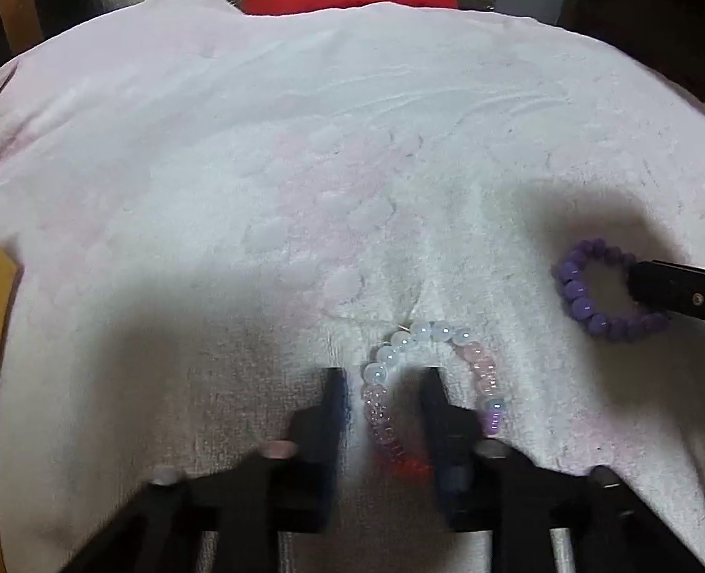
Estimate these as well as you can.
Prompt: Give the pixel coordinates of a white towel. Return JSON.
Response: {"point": [318, 138]}

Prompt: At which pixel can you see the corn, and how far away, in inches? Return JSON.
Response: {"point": null, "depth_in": null}

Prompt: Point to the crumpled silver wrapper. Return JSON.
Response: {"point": null}

